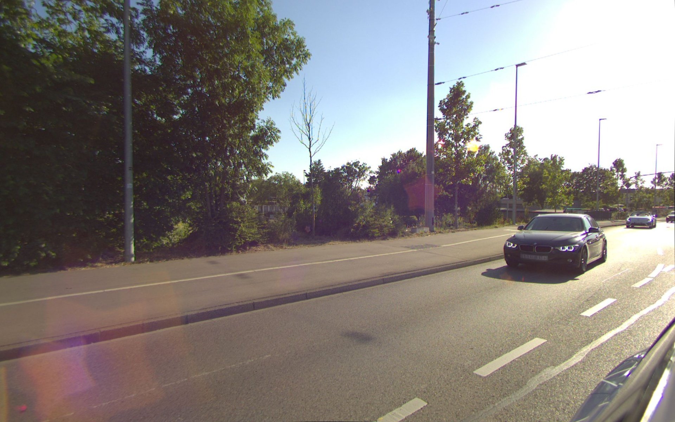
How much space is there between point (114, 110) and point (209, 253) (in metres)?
4.23

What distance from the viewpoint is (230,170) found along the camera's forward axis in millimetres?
11350

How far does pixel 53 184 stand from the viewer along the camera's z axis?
736cm

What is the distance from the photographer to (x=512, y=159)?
97.1 feet

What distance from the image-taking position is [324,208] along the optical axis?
45.0ft

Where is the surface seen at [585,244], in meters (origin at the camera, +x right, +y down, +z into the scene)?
(6.01, 0.86, 8.31)

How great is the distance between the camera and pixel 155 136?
353 inches

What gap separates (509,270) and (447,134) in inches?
574

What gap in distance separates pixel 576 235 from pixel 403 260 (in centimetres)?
417

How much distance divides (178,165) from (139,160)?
4.13 ft

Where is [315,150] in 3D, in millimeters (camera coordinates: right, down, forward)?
(-647, -1967, 12649)

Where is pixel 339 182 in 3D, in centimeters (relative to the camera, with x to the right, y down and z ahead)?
(29, -97, 1450)

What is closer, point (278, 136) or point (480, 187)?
point (278, 136)

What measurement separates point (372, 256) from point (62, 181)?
24.6 ft

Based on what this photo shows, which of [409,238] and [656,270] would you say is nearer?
[656,270]

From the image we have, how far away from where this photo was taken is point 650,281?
712 centimetres

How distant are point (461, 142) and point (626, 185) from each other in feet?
157

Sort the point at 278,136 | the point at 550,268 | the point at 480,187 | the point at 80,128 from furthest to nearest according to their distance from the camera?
the point at 480,187 → the point at 278,136 → the point at 550,268 → the point at 80,128

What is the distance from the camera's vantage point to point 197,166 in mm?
9493

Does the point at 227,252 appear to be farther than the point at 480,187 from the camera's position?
No

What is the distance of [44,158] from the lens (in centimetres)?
738

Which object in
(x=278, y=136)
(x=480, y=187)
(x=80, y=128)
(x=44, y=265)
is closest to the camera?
(x=44, y=265)

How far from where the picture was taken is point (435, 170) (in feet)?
70.3
